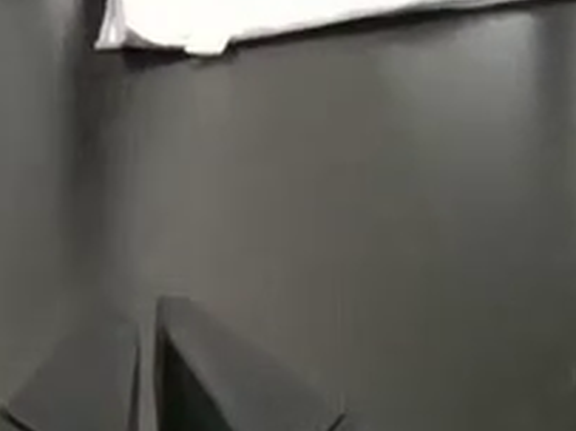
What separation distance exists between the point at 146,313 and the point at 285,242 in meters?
0.068

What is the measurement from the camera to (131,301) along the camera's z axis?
0.365 metres

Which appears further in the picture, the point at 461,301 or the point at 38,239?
the point at 38,239

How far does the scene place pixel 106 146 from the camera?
0.464 m

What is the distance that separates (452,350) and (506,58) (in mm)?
225

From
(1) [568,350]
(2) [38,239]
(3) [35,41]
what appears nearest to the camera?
(1) [568,350]

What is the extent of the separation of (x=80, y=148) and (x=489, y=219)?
19.7 cm

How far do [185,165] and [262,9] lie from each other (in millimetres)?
169

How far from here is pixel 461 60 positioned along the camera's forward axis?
1.695 ft

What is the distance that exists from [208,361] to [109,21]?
528mm

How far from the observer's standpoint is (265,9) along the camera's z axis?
22.67 inches

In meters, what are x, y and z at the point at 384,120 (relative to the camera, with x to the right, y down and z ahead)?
(0.044, -0.047, 0.470)

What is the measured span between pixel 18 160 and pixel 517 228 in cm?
23.6

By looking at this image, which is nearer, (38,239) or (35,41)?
(38,239)

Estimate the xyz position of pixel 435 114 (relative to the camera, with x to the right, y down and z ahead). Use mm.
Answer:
(68, -49, 473)

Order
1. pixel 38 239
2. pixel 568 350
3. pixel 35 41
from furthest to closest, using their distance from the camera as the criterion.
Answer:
pixel 35 41 > pixel 38 239 > pixel 568 350

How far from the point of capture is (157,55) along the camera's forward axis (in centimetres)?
54.9

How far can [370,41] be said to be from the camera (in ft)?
1.784

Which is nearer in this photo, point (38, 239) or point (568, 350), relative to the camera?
point (568, 350)

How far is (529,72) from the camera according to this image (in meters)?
0.503

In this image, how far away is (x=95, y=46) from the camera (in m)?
0.562

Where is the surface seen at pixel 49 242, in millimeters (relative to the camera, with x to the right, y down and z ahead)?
(-106, 12, 399)

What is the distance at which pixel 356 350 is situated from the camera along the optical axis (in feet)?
1.120
